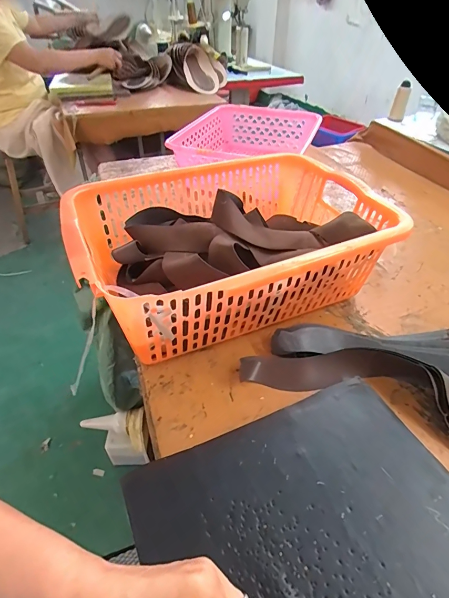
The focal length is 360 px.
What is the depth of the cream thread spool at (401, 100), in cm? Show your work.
Endpoints: (408, 79), (394, 121)
Actual size ≈ 14.5 cm
Apparent size = √((408 - 394)² + (121 - 79)²) = 44 px
Distance from the camera = focal length · actual size / apparent size = 360 · 14.5 / 44 = 118.6 cm
